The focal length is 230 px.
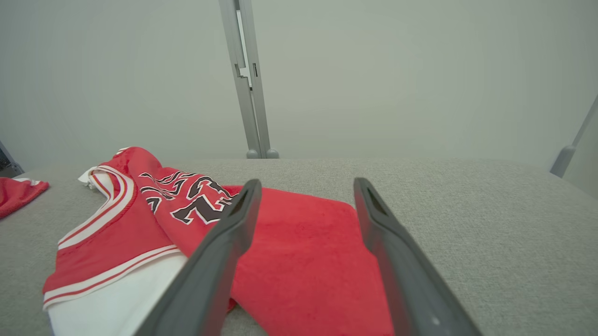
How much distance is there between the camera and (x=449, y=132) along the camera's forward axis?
68.1 centimetres

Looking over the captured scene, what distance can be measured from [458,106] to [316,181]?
1.822 feet

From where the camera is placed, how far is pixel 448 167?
1.197 ft

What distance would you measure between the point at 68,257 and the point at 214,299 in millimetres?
278

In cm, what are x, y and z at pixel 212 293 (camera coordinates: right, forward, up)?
(-2.2, 6.0, -3.3)

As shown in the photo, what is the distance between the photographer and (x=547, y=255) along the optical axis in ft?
0.685

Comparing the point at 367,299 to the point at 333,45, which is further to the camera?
the point at 333,45

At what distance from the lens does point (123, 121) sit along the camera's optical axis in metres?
0.758

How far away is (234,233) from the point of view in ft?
0.258

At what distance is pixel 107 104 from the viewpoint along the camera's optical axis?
73.3 centimetres

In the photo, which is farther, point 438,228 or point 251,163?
point 251,163

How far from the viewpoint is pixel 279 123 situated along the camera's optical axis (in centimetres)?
71.6

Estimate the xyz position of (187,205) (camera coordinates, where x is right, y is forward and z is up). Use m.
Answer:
(-0.126, 0.260, -0.042)

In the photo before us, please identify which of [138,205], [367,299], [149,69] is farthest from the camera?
[149,69]

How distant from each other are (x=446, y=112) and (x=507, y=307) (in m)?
0.609

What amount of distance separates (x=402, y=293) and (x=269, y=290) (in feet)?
0.414

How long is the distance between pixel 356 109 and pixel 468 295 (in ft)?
1.846

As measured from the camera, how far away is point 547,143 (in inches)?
26.19

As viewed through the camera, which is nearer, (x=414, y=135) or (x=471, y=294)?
(x=471, y=294)

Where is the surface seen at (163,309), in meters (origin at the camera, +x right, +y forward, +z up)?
(-0.032, 0.053, -0.033)

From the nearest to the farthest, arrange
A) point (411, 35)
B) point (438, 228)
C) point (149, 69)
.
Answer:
point (438, 228) < point (411, 35) < point (149, 69)

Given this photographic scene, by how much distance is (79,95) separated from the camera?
726 mm

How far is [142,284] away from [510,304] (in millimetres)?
300
